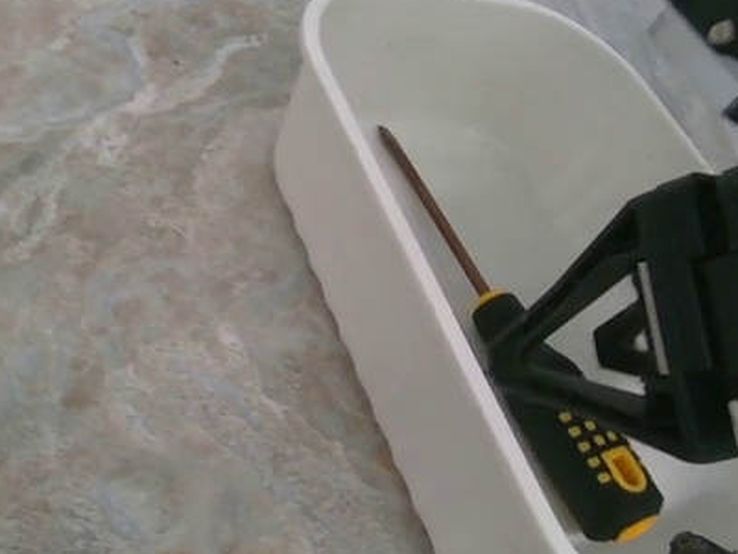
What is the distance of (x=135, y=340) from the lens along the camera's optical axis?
0.22 meters

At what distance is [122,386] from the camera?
0.21 m

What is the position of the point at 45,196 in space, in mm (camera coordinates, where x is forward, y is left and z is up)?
(234, 108, 27)

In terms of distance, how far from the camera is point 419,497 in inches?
8.55

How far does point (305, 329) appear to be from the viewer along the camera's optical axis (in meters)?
0.25

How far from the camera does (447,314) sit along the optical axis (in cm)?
18.9

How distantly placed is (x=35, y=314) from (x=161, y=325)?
0.04 metres

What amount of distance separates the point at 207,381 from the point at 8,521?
71 mm

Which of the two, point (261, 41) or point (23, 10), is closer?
point (23, 10)

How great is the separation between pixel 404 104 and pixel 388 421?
0.514ft

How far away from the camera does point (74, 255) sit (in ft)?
0.74

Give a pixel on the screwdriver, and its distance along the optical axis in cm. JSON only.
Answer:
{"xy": [580, 438], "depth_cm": 23.9}

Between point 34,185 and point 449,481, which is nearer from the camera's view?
point 449,481

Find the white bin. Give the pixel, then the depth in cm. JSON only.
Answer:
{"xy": [395, 309], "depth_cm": 20.8}

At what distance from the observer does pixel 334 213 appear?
234 mm

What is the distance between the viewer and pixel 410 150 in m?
0.33

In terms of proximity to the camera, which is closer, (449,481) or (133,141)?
(449,481)

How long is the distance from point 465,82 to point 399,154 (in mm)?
45

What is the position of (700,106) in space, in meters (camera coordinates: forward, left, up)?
(0.500, -0.215, 0.110)
